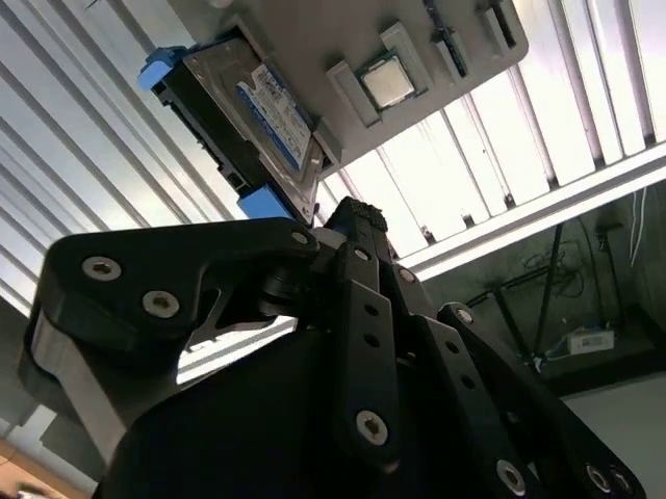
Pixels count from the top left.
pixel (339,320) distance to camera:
0.087 m
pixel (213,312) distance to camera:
0.095 m
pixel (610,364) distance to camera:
1.555 m
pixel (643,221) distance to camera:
1.271 m
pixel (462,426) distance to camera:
0.071 m
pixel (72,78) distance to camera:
0.340 m
